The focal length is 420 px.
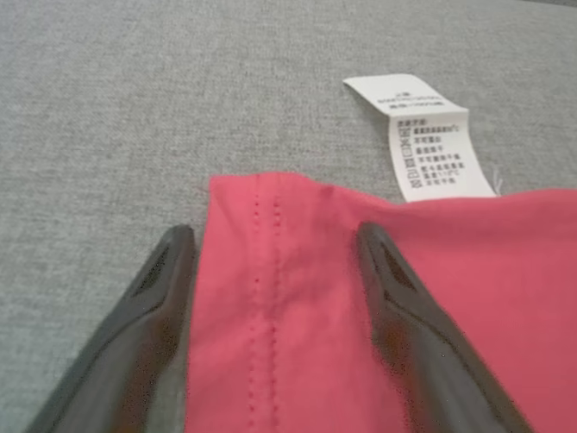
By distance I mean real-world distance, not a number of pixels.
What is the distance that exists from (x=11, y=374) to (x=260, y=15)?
146 millimetres

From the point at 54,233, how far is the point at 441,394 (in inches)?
3.57

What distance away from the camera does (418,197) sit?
115mm

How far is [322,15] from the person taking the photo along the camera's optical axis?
168 millimetres

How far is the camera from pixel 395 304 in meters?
0.083

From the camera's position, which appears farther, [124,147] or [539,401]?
[124,147]

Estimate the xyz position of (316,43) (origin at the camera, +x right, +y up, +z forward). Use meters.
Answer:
(0.010, 0.065, 0.156)

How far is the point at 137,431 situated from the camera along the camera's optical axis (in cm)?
6.9

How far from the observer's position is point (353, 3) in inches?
6.99

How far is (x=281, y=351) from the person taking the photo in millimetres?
87

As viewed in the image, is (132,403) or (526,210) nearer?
(132,403)

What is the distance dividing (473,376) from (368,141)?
7.6 cm

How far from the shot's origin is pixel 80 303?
91mm

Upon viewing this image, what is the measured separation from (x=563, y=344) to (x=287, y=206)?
70mm

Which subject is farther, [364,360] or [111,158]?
[111,158]

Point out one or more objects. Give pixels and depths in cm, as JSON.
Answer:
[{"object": "white care label", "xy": [428, 141], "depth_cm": 12.4}]

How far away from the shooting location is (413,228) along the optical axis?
109 millimetres

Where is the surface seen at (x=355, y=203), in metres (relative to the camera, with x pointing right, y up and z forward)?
(0.017, 0.003, 0.109)
